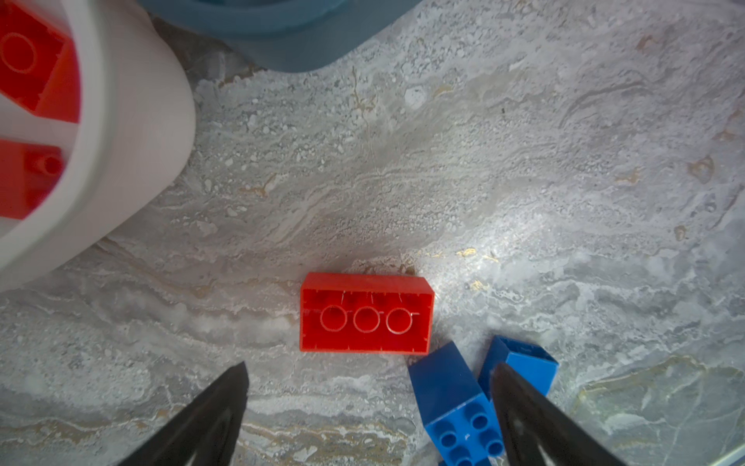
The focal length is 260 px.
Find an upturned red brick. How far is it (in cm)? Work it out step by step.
Position in the image: (366, 319)
Endpoints: (299, 312), (432, 315)
Span in the image = √((432 − 299)² + (315 − 312)²) = 133 px
Real span ≈ 6.4 cm
Depth = focal length × real span ÷ span in the image = 260 × 6.4 ÷ 133 = 12.5 cm
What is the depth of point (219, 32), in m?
0.07
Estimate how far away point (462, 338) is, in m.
0.16
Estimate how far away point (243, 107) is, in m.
0.13
